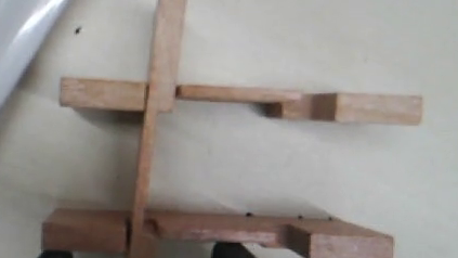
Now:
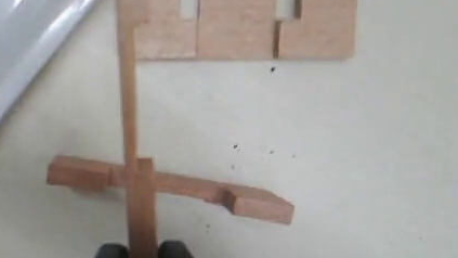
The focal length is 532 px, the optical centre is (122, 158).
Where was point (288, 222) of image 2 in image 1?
moved
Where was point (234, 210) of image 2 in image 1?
moved
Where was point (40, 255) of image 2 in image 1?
out of view
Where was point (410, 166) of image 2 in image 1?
out of view
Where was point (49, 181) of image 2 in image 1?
moved
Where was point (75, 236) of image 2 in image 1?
out of view
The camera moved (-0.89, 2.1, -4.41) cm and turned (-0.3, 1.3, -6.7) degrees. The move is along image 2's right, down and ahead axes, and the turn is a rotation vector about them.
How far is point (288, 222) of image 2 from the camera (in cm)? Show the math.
Match in image 1: it moved, so can't triangulate
Estimated depth: about 17.9 cm
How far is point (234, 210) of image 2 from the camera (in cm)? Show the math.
Match in image 1: it moved, so can't triangulate
Estimated depth: about 17.4 cm
